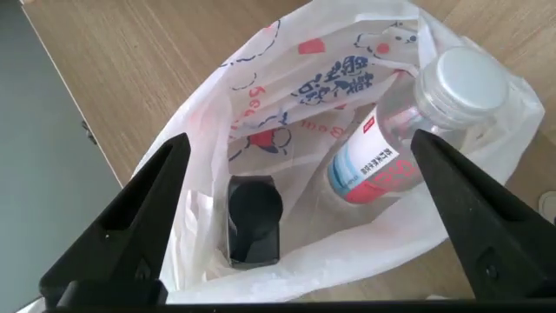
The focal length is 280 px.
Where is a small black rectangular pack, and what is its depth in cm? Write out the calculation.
Pixel: (253, 216)
Edge pixels: (229, 222), (279, 221)
Size in the image = sqrt((279 - 229)**2 + (222 - 221)**2) = 50 px
True size ~ 2.8 cm
Depth = focal length * true size / size in the image = 280 * 2.8 / 50 = 15.7 cm
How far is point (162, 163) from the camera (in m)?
0.099
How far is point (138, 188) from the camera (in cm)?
8.7
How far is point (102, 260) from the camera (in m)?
0.065
